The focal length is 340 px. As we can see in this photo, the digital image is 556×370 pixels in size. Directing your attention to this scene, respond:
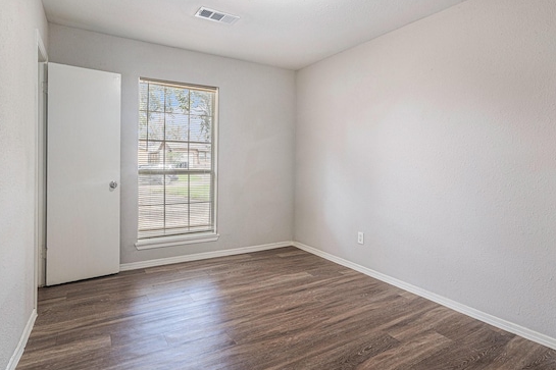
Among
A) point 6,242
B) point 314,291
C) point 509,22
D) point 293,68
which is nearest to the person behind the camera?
point 6,242

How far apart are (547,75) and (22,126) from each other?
137 inches

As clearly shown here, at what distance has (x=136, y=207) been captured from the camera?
3.94 m

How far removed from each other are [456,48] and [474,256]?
174cm

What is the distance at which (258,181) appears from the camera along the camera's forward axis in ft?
15.5

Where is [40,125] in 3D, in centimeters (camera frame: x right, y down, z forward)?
(-221, -55, 324)

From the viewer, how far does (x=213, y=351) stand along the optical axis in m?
2.24

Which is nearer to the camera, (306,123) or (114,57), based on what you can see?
(114,57)

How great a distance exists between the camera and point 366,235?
3.80 meters

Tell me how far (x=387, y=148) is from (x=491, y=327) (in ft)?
5.90

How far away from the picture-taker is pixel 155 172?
4097 mm

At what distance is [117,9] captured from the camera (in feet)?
10.1

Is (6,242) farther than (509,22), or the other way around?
(509,22)

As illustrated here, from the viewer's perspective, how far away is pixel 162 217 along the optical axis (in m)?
4.19

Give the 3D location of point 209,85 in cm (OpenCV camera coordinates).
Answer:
(-86, -126, 429)

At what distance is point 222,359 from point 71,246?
85.2 inches

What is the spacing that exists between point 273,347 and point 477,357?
131cm

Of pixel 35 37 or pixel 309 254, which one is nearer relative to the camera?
pixel 35 37

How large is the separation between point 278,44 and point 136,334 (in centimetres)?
316

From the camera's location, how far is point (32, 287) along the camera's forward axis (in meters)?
2.59

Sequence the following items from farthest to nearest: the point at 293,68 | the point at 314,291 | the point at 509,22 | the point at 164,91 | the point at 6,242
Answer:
the point at 293,68
the point at 164,91
the point at 314,291
the point at 509,22
the point at 6,242

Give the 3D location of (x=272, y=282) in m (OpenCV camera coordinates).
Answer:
(-0.05, 0.99, 3.50)

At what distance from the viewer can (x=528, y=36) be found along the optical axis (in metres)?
2.35
